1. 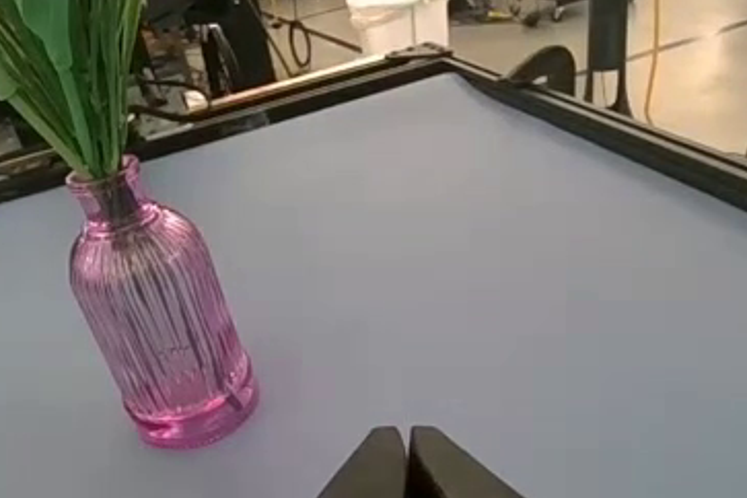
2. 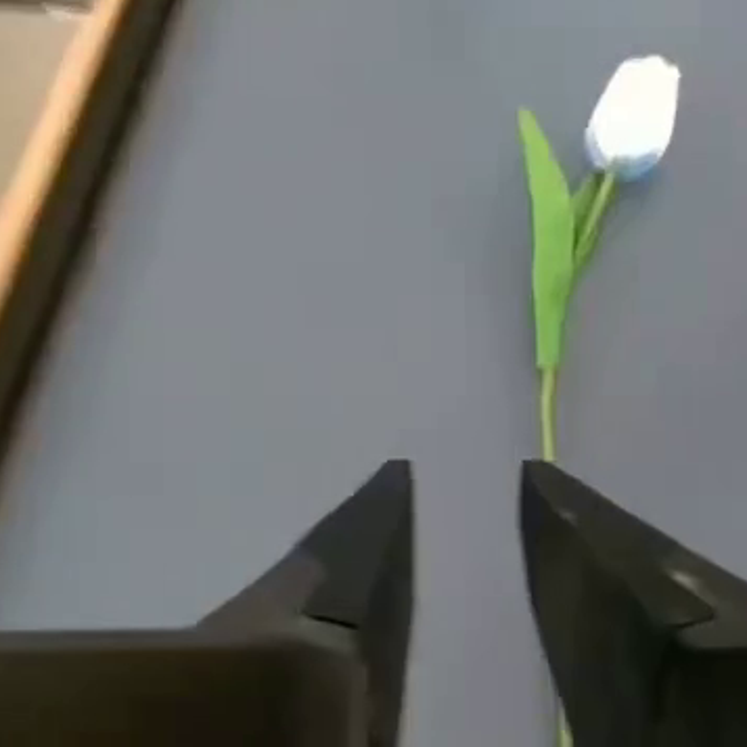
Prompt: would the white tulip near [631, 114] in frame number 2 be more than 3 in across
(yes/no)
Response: no

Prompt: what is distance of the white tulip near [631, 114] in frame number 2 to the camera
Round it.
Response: ~12 in

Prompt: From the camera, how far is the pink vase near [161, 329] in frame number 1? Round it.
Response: ~11 in

